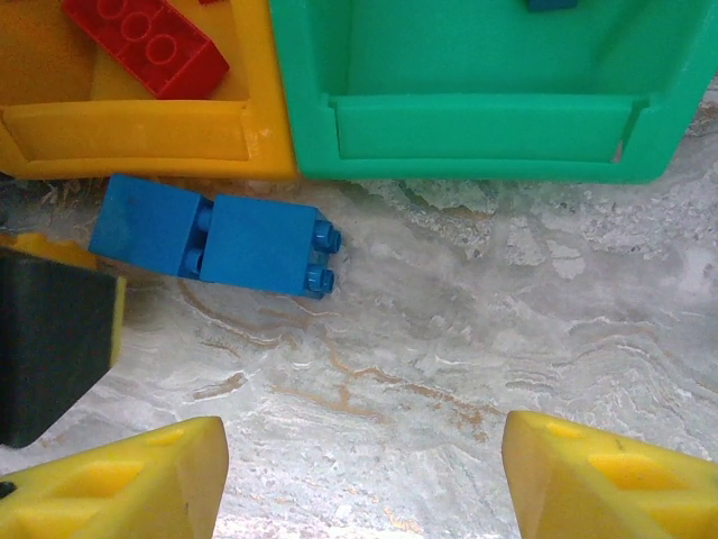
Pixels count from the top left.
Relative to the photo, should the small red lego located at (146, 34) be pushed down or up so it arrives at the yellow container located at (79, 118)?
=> Down.
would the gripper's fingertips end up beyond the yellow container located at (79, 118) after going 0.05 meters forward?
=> No.
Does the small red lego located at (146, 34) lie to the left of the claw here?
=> Yes.
